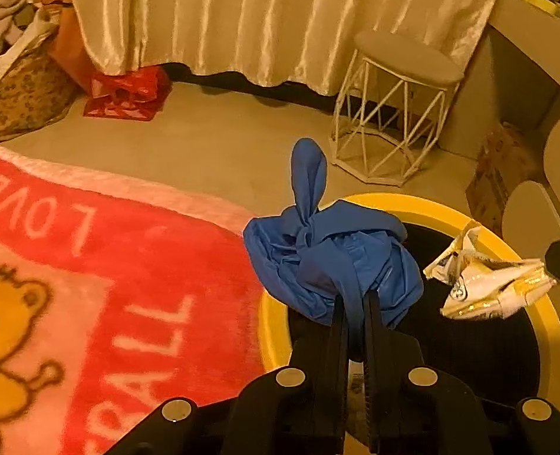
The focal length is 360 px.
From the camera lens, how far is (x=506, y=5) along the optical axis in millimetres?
854

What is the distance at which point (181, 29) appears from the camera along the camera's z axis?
120.8 cm

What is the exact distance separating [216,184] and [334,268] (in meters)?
1.043

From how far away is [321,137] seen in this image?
52.70 inches

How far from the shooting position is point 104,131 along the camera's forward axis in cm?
121.5

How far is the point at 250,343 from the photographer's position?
263 millimetres

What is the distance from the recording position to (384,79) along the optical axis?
118.4 cm

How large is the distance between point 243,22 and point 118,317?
120.8 cm

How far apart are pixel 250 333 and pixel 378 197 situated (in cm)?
17.0

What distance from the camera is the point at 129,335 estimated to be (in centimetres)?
24.1

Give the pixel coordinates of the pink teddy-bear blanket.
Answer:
(28, 294)

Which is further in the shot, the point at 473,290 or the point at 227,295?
the point at 227,295

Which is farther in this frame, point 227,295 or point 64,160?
point 64,160

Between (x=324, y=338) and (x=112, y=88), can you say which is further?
(x=112, y=88)

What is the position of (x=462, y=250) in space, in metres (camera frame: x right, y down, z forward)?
(0.114, 0.015, 0.209)

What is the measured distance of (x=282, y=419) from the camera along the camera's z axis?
0.071 m

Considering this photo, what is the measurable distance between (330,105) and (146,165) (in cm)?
76.2

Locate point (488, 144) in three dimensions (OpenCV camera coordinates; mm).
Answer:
(762, -314, 1156)

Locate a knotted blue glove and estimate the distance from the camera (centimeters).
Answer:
(335,253), 12.3 centimeters
